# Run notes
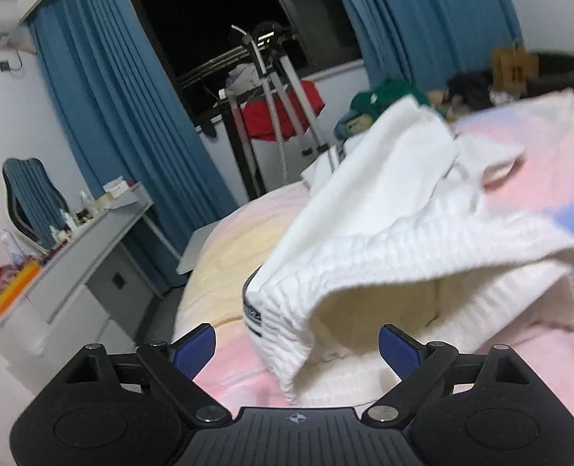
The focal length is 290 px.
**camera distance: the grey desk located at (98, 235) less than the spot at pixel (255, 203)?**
Nope.

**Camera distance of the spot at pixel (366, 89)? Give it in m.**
1.6m.

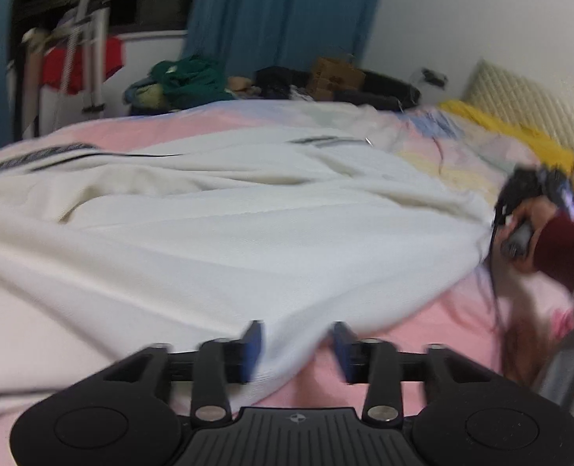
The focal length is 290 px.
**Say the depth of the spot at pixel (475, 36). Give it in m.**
1.2m.

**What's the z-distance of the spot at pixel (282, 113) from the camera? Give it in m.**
0.7m.

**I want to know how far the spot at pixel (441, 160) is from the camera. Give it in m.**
0.7m.

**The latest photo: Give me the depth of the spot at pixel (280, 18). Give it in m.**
1.5m.

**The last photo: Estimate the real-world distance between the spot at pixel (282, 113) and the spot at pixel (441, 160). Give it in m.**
0.4m.

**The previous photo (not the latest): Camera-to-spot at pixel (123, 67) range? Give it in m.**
1.4m.

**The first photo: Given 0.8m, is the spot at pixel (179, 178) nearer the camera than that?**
Nope.

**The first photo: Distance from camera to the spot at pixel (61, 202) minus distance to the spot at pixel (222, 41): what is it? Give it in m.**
-0.3m.

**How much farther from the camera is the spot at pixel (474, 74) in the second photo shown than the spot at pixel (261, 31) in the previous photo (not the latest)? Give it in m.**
0.3m.

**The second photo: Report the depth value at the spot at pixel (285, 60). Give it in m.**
1.7m.

